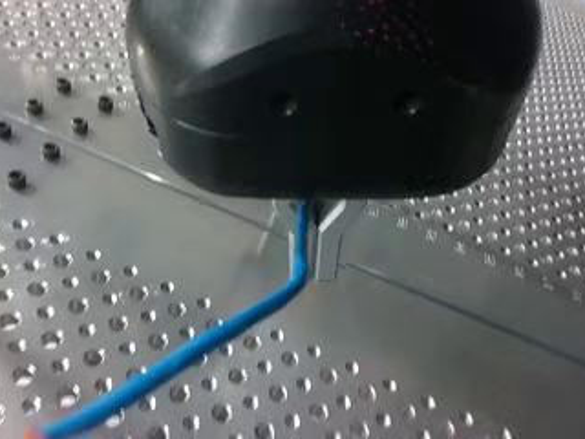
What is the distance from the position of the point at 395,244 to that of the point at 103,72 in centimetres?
23.3

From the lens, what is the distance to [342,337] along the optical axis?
0.290 metres

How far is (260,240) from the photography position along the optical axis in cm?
32.2

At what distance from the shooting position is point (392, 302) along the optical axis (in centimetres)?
31.8

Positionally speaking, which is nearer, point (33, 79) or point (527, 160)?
point (33, 79)

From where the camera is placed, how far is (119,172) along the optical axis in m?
0.326

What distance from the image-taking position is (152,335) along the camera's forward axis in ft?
0.837

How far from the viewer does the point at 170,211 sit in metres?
0.317

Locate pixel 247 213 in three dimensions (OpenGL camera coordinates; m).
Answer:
(-0.027, 0.004, -0.334)

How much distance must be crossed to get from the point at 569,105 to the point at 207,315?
1.559 ft

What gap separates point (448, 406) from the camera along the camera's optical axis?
278 mm

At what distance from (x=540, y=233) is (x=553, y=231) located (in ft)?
0.044

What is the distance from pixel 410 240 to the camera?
36.1cm

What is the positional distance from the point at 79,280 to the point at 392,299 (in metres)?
0.170

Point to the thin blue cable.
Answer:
(227,330)

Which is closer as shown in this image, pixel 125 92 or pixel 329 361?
pixel 329 361

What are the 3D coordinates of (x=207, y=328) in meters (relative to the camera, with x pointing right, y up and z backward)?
(-0.041, -0.053, -0.268)

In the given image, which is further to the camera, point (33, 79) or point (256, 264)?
point (33, 79)
